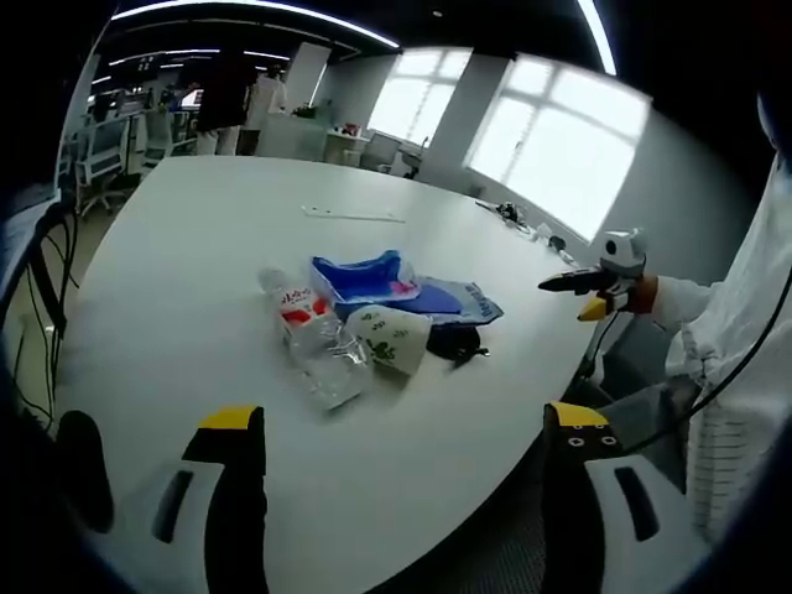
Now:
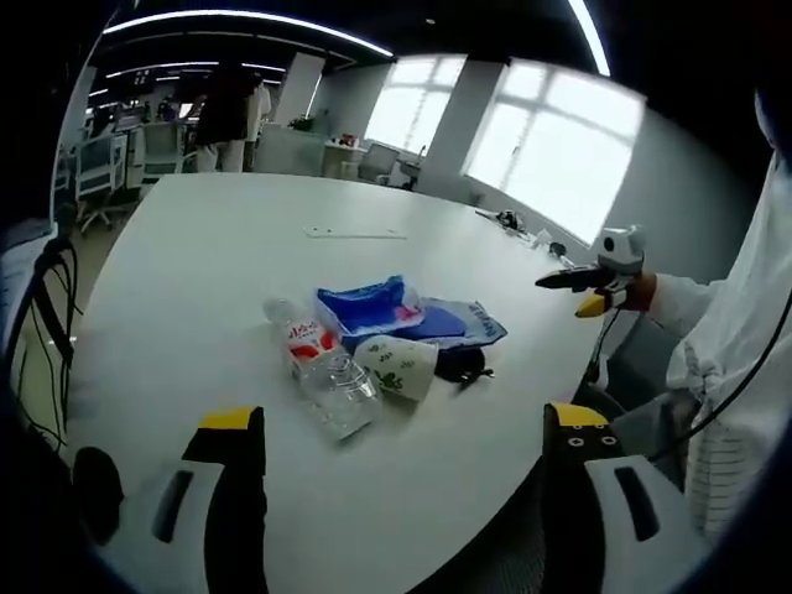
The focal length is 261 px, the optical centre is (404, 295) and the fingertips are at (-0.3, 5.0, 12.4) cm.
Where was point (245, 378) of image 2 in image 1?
[237, 347]
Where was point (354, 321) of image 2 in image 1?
[349, 290]
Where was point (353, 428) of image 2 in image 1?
[343, 398]
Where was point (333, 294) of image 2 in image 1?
[328, 263]
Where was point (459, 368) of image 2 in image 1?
[453, 345]
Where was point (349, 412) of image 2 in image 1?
[339, 381]
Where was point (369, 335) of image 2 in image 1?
[362, 304]
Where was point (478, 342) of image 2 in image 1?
[473, 321]
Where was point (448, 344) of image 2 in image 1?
[442, 320]
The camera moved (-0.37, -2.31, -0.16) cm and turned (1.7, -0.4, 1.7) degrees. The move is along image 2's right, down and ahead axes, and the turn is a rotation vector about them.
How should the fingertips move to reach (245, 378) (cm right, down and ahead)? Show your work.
In image 1: (237, 347)
Lens distortion: too large to triangulate
Estimated depth ≈ 22.5 cm
Right of the camera ≈ -16.4 cm
Down from the camera ≈ 8.6 cm
Offset = (right, down, depth) − fingertips = (-16.4, 8.6, 22.5) − (-0.3, 5.0, 12.4) = (-16.1, 3.6, 10.1) cm
Would closing now pinch that exact spot? no
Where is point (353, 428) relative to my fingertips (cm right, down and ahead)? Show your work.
In image 1: (343, 398)
Lens distortion: too large to triangulate
Estimated depth ≈ 22.3 cm
Right of the camera ≈ -4.9 cm
Down from the camera ≈ 12.8 cm
Offset = (right, down, depth) − fingertips = (-4.9, 12.8, 22.3) − (-0.3, 5.0, 12.4) = (-4.6, 7.8, 9.9) cm
Would closing now pinch that exact spot? no
